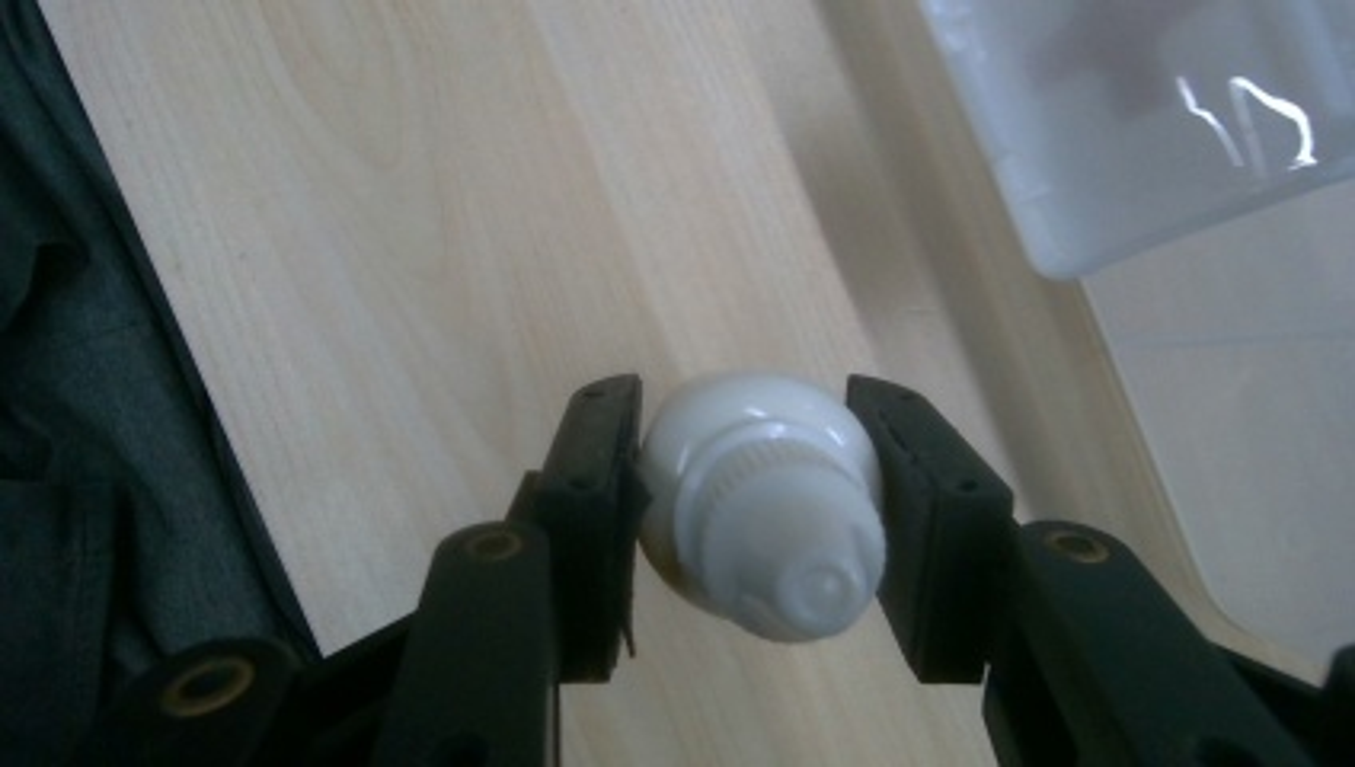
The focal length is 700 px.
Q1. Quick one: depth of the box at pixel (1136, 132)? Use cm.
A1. approx. 10.9 centimetres

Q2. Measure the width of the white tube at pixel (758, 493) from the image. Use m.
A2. approx. 0.027 metres

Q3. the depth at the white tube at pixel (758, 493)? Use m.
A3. approx. 0.073 metres

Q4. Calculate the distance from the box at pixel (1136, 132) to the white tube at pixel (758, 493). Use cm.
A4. approx. 9.0 centimetres

